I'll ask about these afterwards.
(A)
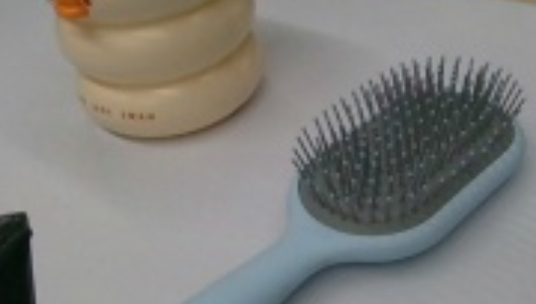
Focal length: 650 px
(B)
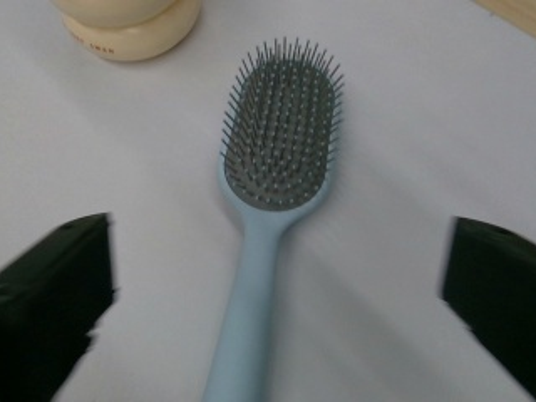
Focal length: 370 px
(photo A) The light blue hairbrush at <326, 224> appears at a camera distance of 25 cm.
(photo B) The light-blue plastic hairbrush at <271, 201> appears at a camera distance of 21 cm.
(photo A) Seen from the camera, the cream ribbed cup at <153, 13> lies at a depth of 30 cm.
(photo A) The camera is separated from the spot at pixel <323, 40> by 40 cm.
